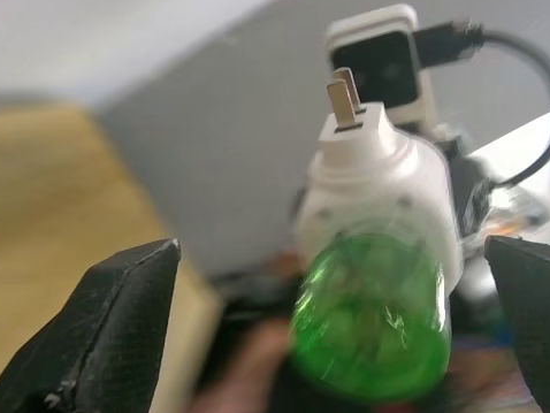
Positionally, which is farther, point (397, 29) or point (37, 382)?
point (397, 29)

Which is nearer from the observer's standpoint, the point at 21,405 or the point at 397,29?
the point at 21,405

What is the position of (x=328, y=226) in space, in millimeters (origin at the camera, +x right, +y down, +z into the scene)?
(16, 6, 136)

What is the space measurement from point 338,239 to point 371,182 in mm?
19

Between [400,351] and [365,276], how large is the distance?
19mm

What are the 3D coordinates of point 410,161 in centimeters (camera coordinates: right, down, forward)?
(4.1, -1.4, 13.5)

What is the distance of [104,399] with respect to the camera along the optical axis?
65 mm

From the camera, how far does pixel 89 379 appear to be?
0.203ft

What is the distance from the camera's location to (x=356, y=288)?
0.353 feet

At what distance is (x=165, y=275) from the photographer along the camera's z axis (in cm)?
9.5

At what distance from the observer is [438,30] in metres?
0.22

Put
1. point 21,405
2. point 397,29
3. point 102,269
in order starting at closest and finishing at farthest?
point 21,405 → point 102,269 → point 397,29

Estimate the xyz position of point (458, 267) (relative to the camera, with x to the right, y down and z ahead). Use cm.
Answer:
(5.9, 1.9, 14.2)

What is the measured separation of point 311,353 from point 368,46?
0.16m

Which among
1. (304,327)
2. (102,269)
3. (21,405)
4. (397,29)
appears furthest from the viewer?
(397,29)

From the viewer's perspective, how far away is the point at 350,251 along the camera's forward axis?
119 millimetres

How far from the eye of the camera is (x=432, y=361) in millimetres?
103

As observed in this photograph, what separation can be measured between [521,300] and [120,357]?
2.97 inches

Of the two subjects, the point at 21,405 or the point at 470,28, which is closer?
the point at 21,405

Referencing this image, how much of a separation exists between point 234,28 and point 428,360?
0.54m

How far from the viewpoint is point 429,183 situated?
0.14 m

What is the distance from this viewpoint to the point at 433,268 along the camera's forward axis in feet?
0.39

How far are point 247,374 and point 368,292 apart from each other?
819 millimetres
